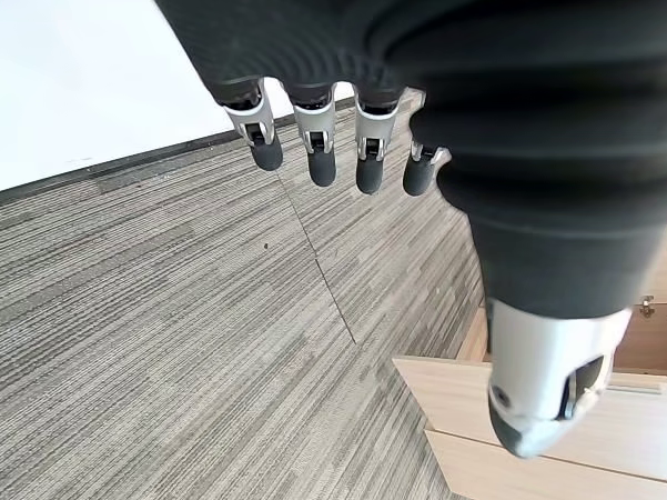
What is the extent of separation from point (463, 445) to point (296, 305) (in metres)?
0.806

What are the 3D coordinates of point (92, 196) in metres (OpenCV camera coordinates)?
(-0.407, -0.090, 0.610)

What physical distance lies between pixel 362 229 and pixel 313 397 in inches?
22.21

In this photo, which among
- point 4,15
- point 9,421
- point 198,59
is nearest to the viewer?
point 198,59

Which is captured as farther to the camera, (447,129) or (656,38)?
(447,129)

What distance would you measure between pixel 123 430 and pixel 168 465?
0.343 ft

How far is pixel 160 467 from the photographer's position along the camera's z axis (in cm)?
59.4

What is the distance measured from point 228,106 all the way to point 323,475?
37.94 inches

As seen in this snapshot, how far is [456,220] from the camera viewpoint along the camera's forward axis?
6.094 feet

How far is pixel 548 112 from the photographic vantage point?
0.155 ft

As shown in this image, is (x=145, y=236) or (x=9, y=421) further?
(x=145, y=236)

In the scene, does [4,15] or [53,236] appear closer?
[4,15]

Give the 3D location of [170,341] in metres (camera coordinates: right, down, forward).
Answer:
(-0.303, 0.171, 0.648)

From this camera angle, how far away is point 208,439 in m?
0.661

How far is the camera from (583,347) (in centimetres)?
6.1

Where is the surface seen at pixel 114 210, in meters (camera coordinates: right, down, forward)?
(-0.383, -0.068, 0.630)

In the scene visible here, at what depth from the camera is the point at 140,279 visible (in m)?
0.633

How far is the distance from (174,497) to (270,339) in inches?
13.24

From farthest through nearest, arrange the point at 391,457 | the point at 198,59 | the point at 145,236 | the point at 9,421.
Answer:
the point at 391,457 > the point at 145,236 > the point at 9,421 > the point at 198,59

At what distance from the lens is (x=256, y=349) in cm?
77.9

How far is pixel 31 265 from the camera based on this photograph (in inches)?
20.86

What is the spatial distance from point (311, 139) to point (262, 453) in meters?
0.773

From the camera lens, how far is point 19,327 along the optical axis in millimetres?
504
